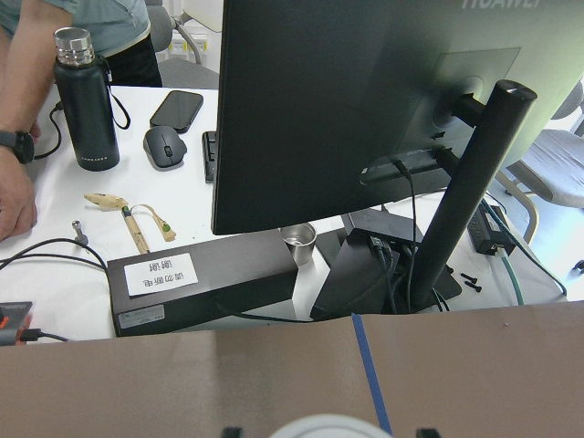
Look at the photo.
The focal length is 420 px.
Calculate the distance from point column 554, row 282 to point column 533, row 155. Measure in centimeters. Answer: Around 107.8 centimeters.
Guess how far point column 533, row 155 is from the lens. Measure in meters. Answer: It's 1.587 meters away.
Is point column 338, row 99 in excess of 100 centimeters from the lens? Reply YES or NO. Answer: NO
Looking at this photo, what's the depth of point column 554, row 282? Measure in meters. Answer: Maybe 0.684 meters.
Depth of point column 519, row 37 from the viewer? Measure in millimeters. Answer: Roughly 435 millimeters from the viewpoint.
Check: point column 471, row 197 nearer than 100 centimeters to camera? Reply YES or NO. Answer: YES
